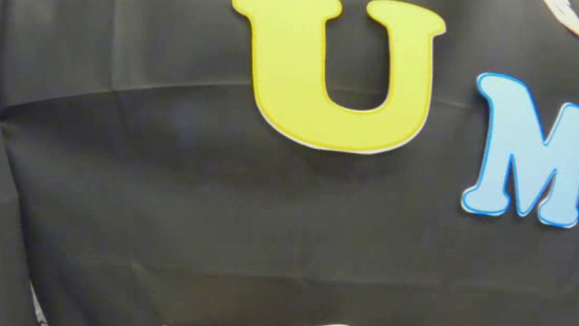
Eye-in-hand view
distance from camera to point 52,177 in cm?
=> 60 centimeters
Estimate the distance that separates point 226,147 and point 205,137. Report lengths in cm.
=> 4 centimeters
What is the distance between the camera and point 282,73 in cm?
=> 57 centimeters
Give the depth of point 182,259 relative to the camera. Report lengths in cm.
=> 64 centimeters
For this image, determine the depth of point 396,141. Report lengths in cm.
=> 60 centimeters
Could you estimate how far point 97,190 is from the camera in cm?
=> 61 centimeters
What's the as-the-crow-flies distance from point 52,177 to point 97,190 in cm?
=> 12 centimeters
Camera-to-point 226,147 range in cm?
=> 60 centimeters
